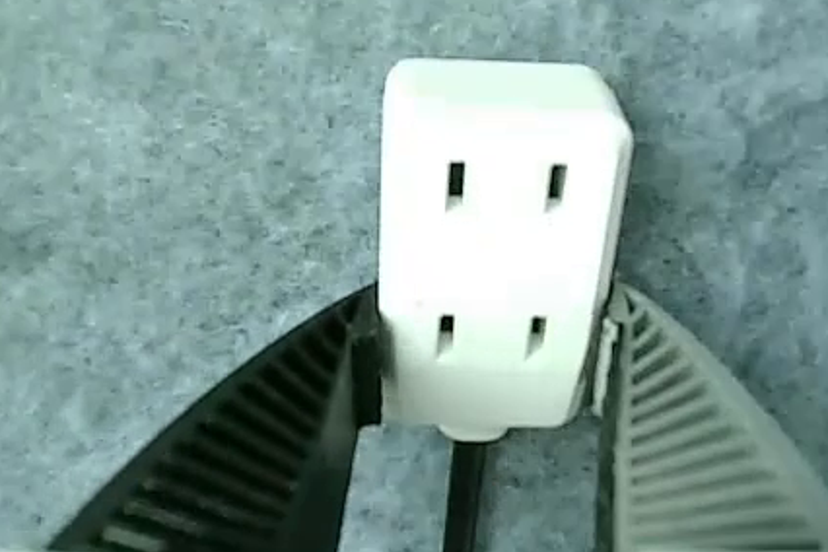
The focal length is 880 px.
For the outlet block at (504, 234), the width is 3 cm.
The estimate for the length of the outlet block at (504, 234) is 5 cm.
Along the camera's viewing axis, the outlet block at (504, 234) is 11 cm out.
